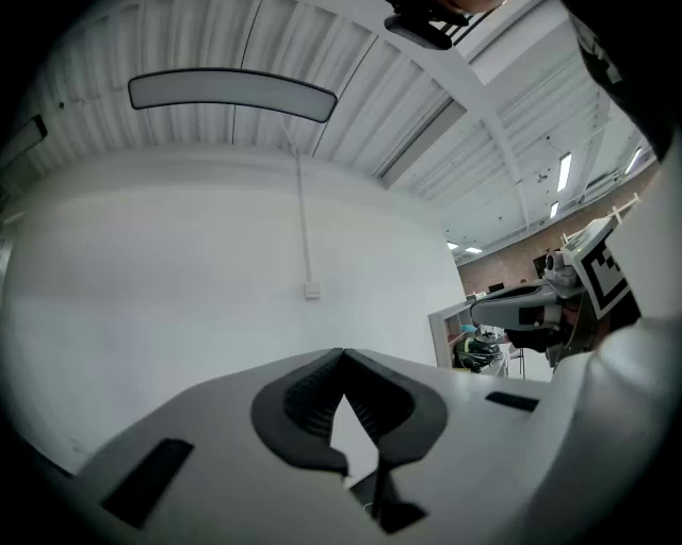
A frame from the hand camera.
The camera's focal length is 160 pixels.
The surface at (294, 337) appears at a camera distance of 0.77 m.
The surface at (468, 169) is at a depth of 1.55 m.
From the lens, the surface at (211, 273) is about 0.67 m away.
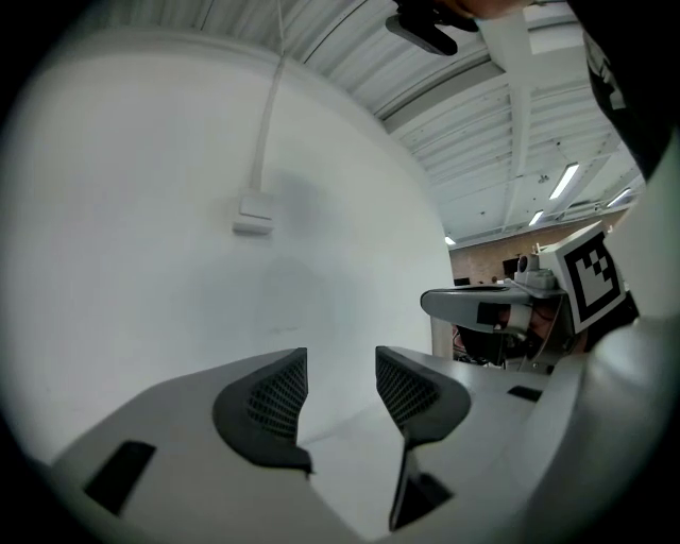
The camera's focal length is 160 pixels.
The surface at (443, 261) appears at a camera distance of 1.42 m.
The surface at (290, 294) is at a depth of 0.36 m.
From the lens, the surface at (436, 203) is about 1.72 m away.
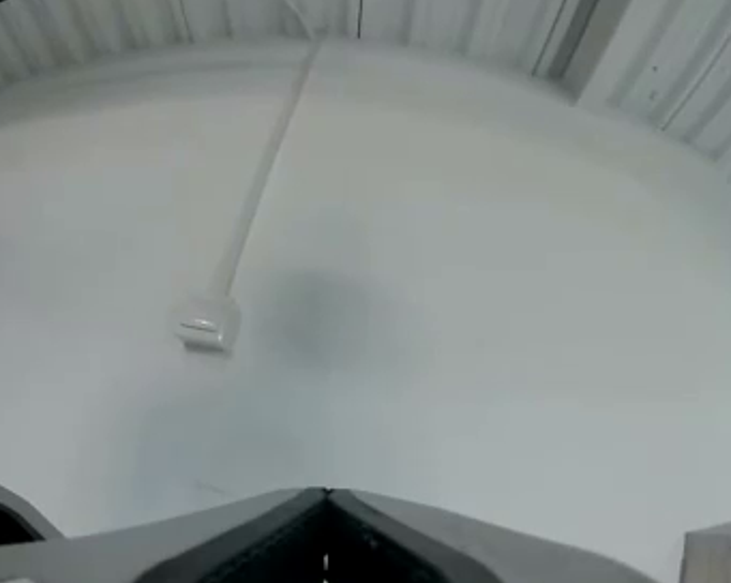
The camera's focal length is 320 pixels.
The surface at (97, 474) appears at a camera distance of 0.37 m.
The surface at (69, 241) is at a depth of 0.57 m.
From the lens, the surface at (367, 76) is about 0.95 m away.
